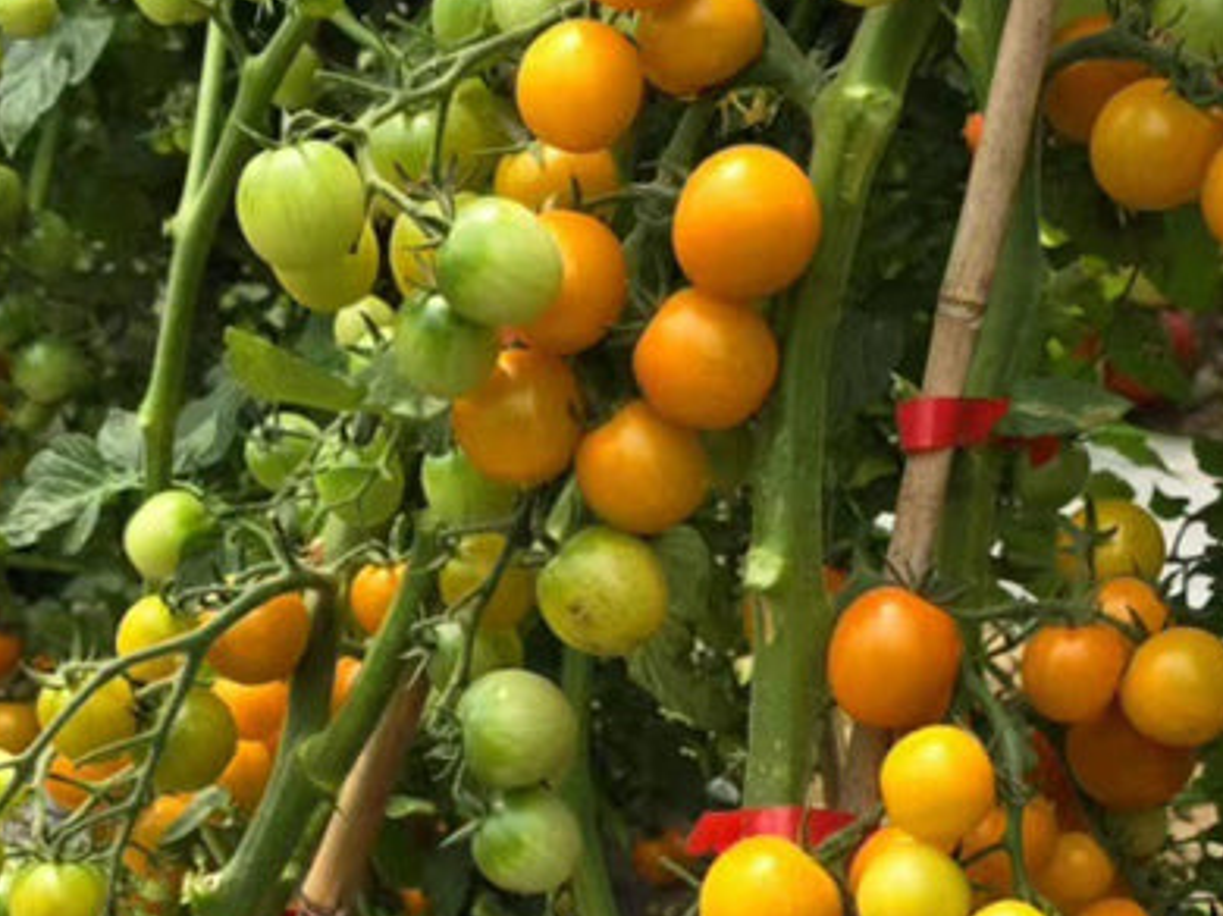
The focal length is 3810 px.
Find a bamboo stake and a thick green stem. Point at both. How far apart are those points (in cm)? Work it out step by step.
Bamboo stake: at (857, 763), depth ≈ 88.8 cm
Thick green stem: at (807, 403), depth ≈ 86.8 cm
Offset in the image plane ≈ 8.4 cm
Depth offset = 88.8 - 86.8 = 2.0 cm
Straight-line distance = √(offset in the image plane² + depth offset²) = √(8.4² + 2.0²) = 8.6 cm
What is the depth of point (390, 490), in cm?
97.9
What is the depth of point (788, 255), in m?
0.841
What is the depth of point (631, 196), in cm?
87.4
